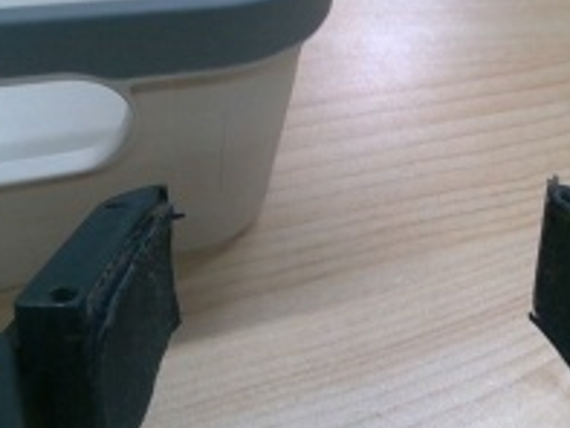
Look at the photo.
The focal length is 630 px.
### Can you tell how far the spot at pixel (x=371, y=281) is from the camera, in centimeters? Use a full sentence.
From the lens, the spot at pixel (x=371, y=281) is about 19.2 cm away.

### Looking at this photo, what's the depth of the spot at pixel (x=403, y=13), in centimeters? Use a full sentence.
The spot at pixel (x=403, y=13) appears at a camera distance of 29.5 cm.

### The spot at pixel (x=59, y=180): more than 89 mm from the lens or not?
Yes.

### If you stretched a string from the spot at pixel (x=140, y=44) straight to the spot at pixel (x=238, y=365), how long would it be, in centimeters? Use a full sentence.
The vector from the spot at pixel (x=140, y=44) to the spot at pixel (x=238, y=365) has a length of 9.1 cm.

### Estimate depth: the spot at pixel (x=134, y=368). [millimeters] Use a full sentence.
From the lens, the spot at pixel (x=134, y=368) is about 82 mm away.

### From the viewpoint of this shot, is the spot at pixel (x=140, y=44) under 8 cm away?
No.

